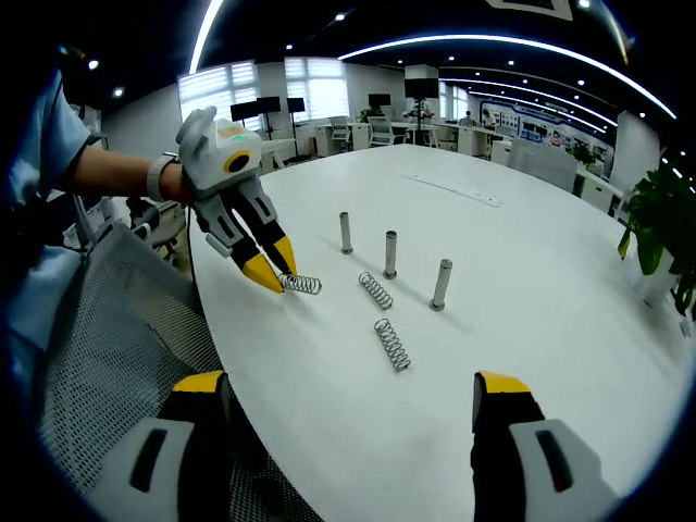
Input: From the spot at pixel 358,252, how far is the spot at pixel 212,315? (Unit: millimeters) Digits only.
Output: 217
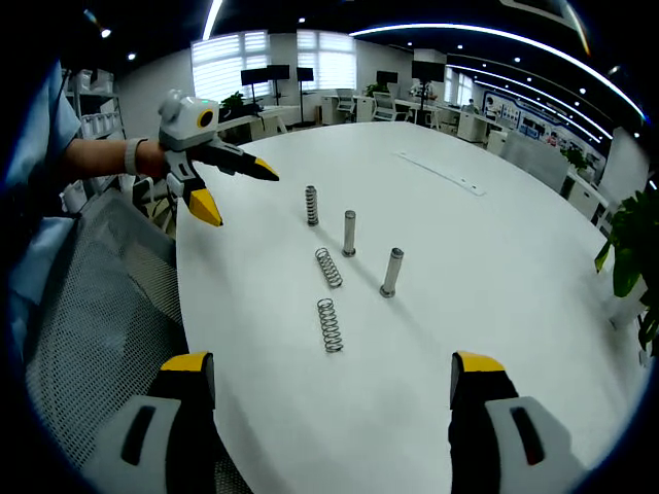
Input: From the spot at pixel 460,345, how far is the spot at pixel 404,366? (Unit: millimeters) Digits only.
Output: 66
